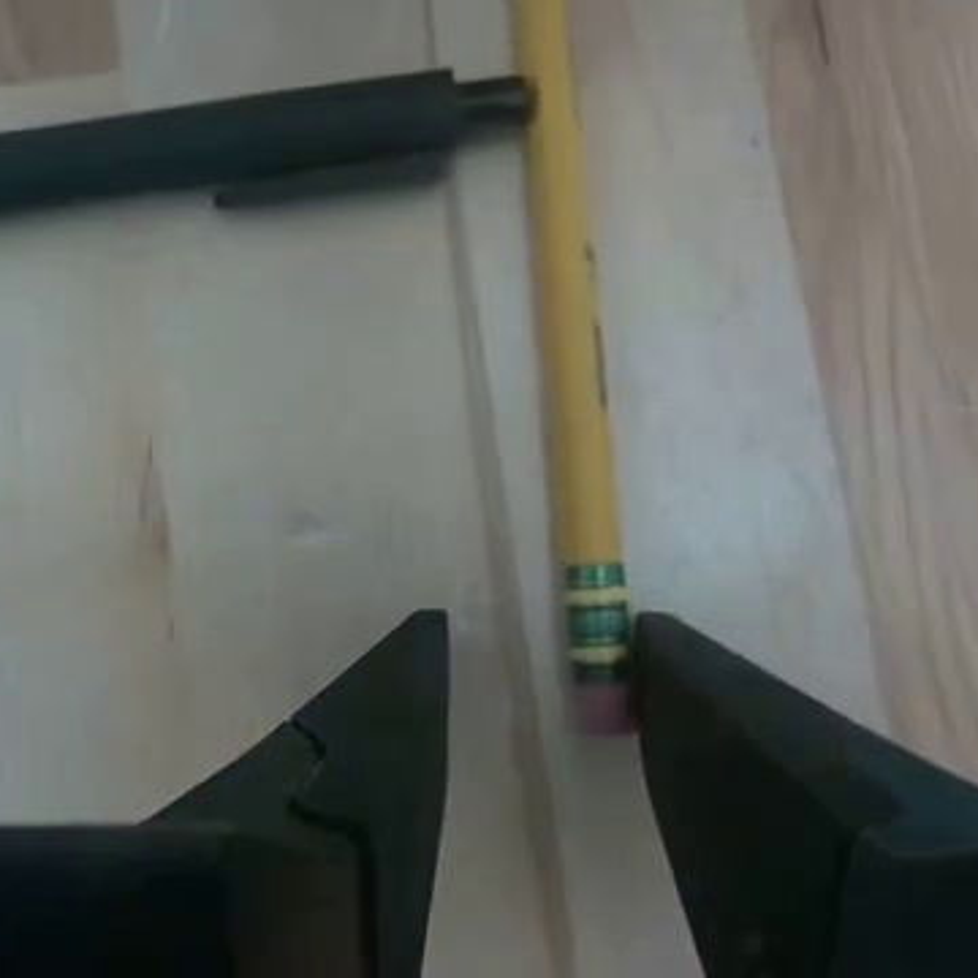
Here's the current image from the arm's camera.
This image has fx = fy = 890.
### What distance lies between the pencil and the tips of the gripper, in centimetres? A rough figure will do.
2 cm.

